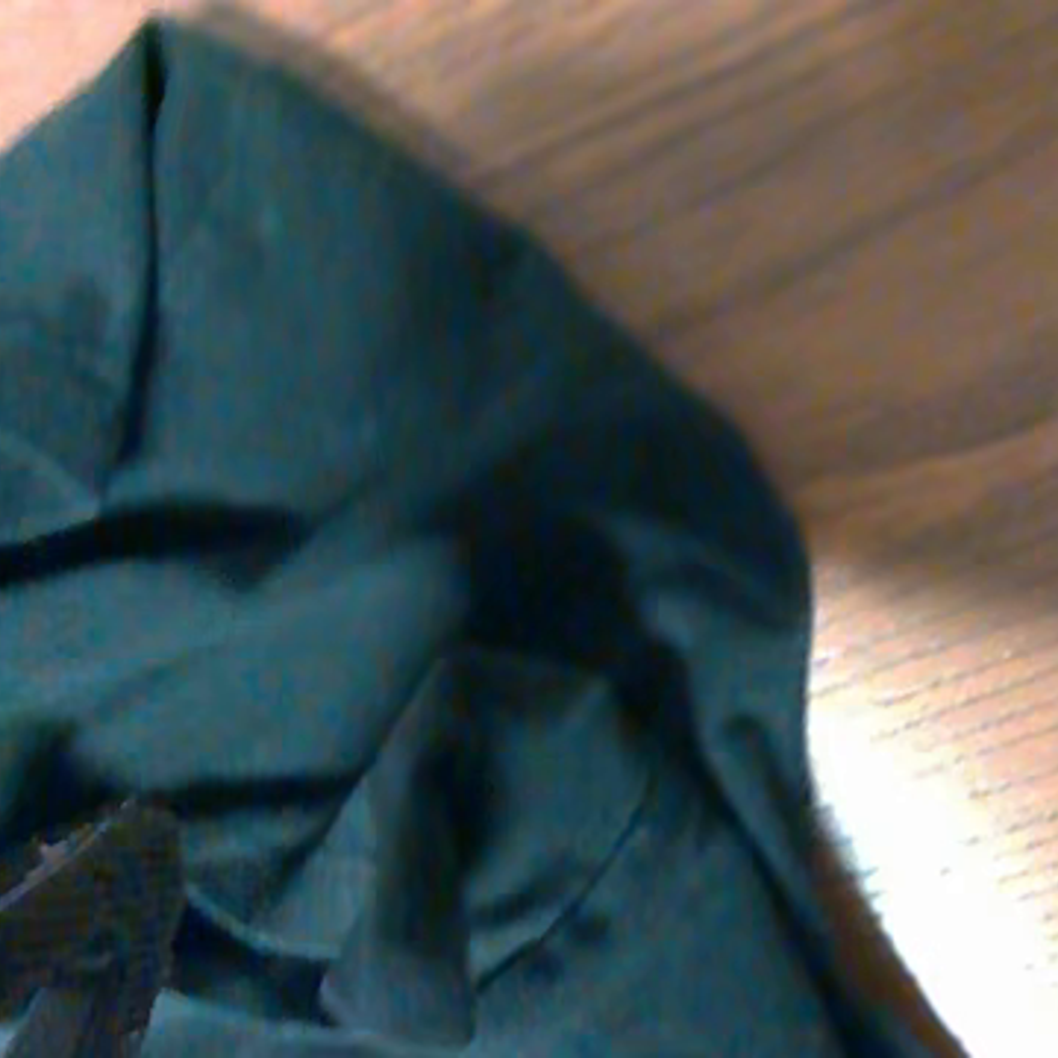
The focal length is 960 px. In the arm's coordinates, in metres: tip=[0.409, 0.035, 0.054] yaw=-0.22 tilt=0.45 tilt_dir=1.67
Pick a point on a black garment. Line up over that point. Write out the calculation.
Black garment: at (236, 524)
Where the gripper would land: (708, 735)
Gap right in the picture ≈ -0.084 m
Gap up in the picture ≈ 0.035 m
Picture right, in the arm's axes = (cos(yaw), sin(yaw)) = (cos(-0.22), sin(-0.22)) = (0.976, -0.218)
Picture up, in the arm's axes = (-sin(yaw), cos(yaw)) = (0.218, 0.976)
Move = gap right × picture right + gap up × picture up = -0.084 × (0.976, -0.218) + 0.035 × (0.218, 0.976) = (-0.074, 0.052) m
Goal = tip + move = (0.409, 0.035) + (-0.074, 0.052) = (0.335, 0.087) m
Length of the move = √((-0.074)² + 0.052²) = 0.090 m
Lined up before the move (within 0.02 m)? 0.090 ≥ 0.02, so no
